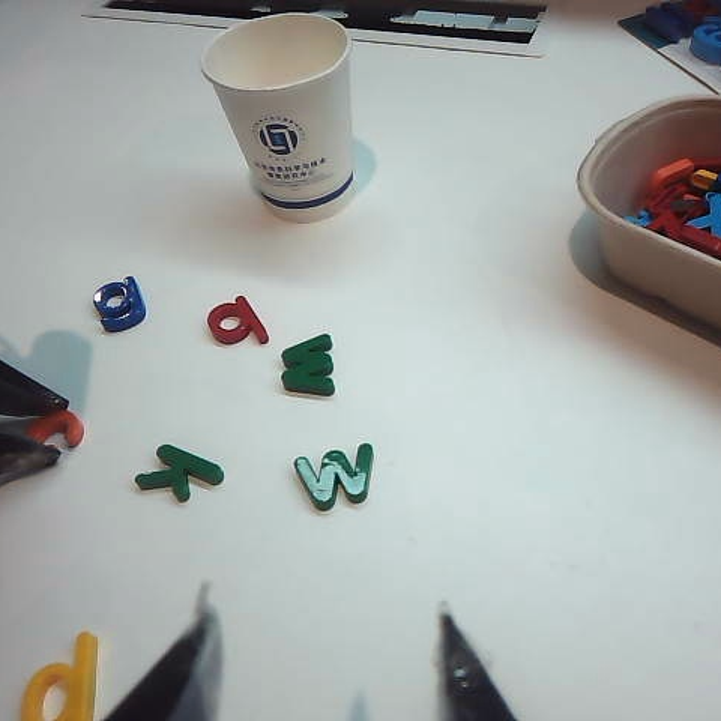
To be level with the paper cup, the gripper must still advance 329 millimeters.
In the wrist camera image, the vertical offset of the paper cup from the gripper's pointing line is 23 millimeters up.
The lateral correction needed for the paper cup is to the left.
